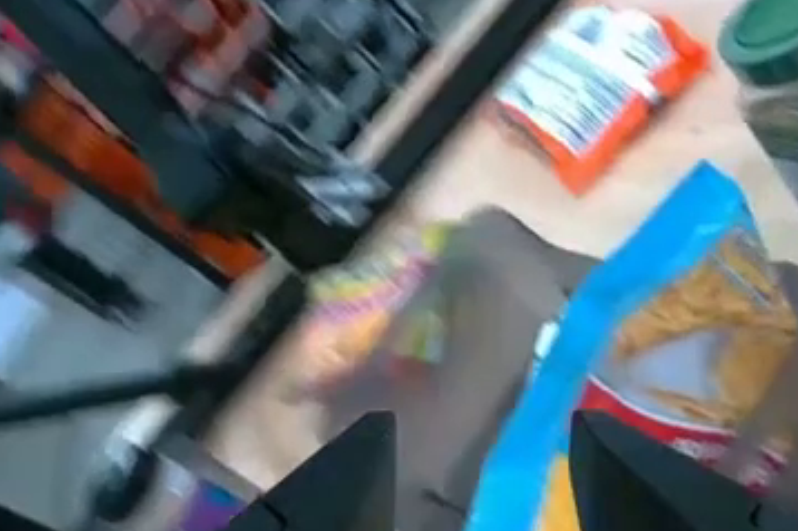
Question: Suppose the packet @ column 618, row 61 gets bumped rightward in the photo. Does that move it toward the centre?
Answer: No

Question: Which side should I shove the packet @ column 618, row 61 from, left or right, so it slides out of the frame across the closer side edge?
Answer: Left

